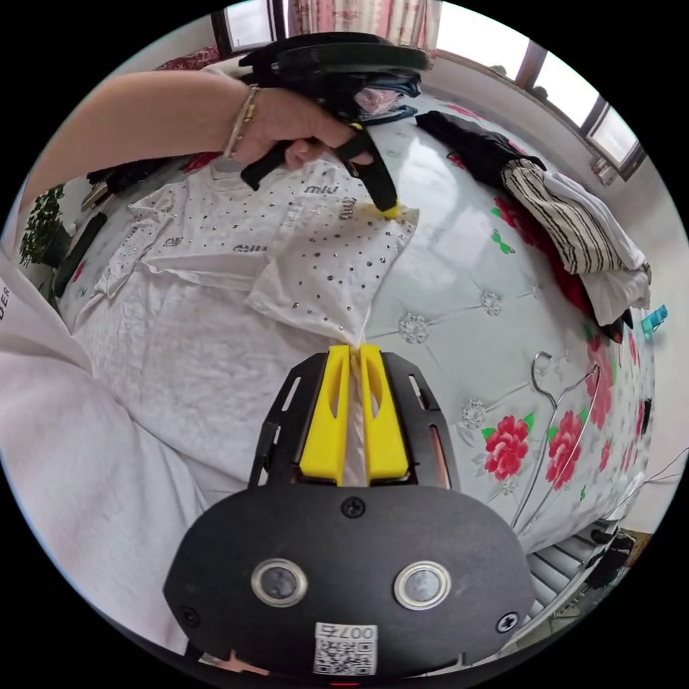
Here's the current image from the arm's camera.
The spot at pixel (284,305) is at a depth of 198 mm.
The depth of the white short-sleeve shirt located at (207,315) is 199 mm.
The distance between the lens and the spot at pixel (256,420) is 181 mm.
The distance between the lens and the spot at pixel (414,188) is 250 mm.
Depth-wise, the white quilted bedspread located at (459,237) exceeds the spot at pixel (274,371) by 40 mm.
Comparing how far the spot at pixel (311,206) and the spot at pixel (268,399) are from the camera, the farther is the spot at pixel (311,206).
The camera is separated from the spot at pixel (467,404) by 190 mm.
